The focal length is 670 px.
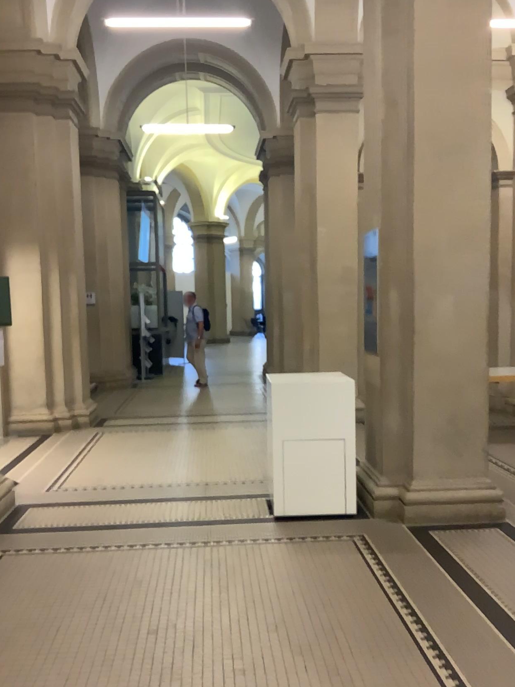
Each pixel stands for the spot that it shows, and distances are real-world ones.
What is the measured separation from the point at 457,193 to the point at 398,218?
1.40ft

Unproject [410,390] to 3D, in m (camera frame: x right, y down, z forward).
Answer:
(1.09, 0.34, 4.79)

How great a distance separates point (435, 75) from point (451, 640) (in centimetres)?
358

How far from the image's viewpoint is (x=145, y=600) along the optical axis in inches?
137

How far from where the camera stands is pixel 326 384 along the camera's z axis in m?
4.80

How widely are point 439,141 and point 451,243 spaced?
70 centimetres

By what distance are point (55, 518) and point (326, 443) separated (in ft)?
6.58

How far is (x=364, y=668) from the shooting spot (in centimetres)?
281

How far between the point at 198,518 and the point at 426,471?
1662mm

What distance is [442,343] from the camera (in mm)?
4683

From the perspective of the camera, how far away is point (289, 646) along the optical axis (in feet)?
9.84

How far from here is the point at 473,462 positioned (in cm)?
476

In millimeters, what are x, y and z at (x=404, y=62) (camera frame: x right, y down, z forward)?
(1015, -1934, 4663)

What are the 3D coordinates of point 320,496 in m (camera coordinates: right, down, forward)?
(0.45, 1.09, 4.75)

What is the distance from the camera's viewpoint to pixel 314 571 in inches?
151

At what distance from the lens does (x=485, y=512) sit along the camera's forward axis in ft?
15.3

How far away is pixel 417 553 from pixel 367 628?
104 cm

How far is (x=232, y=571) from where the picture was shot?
12.6 feet
